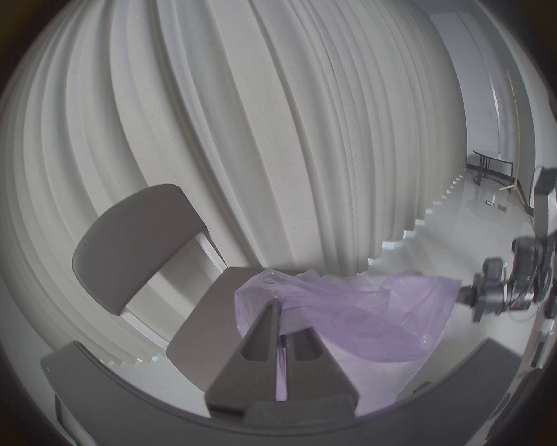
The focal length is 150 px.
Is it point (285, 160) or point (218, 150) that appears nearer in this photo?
point (218, 150)

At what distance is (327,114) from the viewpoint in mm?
414

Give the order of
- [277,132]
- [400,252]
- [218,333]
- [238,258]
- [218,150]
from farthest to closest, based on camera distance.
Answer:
[400,252] → [238,258] → [277,132] → [218,150] → [218,333]

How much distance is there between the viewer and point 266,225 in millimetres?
528

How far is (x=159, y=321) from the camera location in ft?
1.622

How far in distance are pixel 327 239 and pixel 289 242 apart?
185 millimetres

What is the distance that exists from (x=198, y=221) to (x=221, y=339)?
0.362m

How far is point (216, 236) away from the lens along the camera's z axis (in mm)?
515

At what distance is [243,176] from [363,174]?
18.58 inches

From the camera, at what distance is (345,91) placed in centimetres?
39.3

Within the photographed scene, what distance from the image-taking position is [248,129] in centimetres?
43.6

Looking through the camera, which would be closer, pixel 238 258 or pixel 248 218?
pixel 248 218

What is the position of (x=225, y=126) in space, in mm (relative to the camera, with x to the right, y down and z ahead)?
(-149, -277, 368)

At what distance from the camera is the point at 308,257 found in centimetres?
66.8

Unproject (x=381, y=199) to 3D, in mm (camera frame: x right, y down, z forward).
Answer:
(514, -120, 655)

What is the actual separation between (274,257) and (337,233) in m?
0.317

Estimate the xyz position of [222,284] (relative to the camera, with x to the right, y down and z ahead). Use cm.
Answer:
(-18.8, 20.6, 47.3)

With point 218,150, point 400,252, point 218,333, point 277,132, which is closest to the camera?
point 218,333

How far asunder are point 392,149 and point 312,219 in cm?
59.8

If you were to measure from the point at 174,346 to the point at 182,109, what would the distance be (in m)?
0.720

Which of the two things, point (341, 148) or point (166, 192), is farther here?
point (341, 148)

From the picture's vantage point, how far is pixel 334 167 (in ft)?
1.670

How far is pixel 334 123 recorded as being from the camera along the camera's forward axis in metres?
0.423
